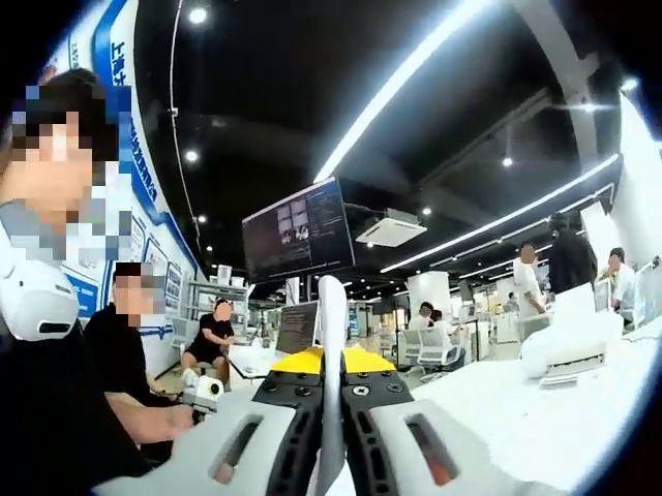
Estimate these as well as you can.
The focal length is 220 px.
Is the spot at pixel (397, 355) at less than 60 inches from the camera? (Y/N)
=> N
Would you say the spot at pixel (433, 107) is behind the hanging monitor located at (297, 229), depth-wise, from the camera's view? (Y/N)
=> Y
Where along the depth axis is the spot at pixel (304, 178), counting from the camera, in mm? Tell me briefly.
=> From where the picture was taken, the spot at pixel (304, 178) is about 2876 millimetres away.
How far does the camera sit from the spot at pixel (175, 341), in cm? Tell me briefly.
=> In camera coordinates, the spot at pixel (175, 341) has a depth of 289.3 centimetres.
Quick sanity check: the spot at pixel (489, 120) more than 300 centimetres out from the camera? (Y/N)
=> N
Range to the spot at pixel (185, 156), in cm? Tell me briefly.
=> The range from the camera to the spot at pixel (185, 156) is 224.6 centimetres.
